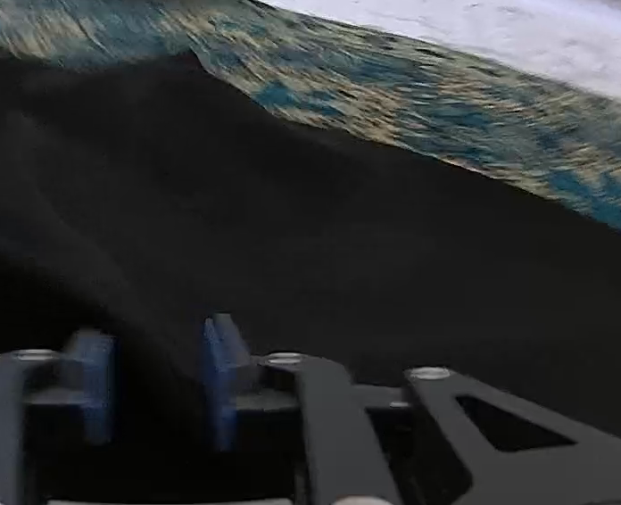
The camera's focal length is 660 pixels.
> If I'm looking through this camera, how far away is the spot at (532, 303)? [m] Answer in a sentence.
In camera coordinates, the spot at (532, 303) has a depth of 0.255 m.
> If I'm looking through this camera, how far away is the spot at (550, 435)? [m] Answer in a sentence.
In camera coordinates, the spot at (550, 435) has a depth of 0.080 m.
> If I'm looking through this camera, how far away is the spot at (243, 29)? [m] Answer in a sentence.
In camera coordinates, the spot at (243, 29) has a depth of 0.528 m.
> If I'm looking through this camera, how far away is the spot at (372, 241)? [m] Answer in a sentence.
In camera coordinates, the spot at (372, 241) has a depth of 0.270 m.
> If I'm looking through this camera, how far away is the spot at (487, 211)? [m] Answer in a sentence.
In camera coordinates, the spot at (487, 211) has a depth of 0.305 m.
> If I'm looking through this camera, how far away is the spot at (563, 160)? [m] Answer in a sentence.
In camera coordinates, the spot at (563, 160) has a depth of 0.432 m.
